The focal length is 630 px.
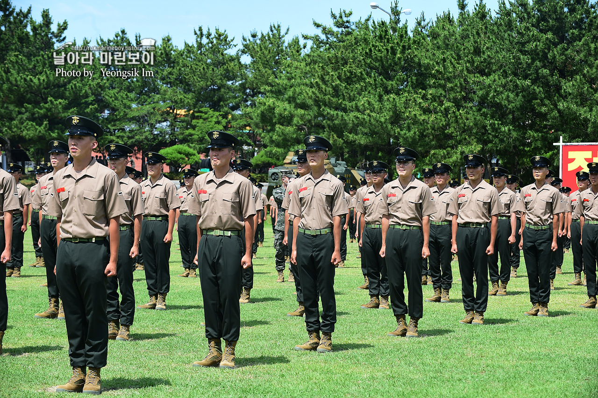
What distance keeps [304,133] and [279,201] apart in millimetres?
26728

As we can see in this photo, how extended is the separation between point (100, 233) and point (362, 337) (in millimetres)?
4142

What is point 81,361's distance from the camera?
595 centimetres

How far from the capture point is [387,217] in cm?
901

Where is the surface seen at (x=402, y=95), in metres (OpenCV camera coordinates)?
(5.46, -5.46, 33.22)

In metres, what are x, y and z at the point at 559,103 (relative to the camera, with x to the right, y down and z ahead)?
(11.70, -4.31, 28.17)

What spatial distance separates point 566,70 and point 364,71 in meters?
11.4

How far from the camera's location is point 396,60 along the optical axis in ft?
115

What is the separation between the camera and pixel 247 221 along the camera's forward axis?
23.0 feet

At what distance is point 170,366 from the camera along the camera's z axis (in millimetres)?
6930

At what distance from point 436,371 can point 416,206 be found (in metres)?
2.61

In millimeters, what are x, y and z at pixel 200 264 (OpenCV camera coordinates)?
(-1094, 730, 6980)

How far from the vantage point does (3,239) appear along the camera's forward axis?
7.65m

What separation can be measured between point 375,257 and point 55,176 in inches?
267

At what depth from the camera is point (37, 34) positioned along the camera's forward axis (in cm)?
5294

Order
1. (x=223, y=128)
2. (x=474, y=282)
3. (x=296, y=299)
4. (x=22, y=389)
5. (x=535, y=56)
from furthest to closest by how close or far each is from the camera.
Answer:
1. (x=223, y=128)
2. (x=535, y=56)
3. (x=474, y=282)
4. (x=296, y=299)
5. (x=22, y=389)

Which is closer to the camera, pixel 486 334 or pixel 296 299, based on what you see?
pixel 486 334

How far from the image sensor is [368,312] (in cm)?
1073

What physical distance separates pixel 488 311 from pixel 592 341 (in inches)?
103

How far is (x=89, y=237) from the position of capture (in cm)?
595

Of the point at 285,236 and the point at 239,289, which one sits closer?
the point at 239,289

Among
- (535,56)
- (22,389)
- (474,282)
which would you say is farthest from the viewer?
(535,56)

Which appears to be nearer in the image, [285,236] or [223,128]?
[285,236]
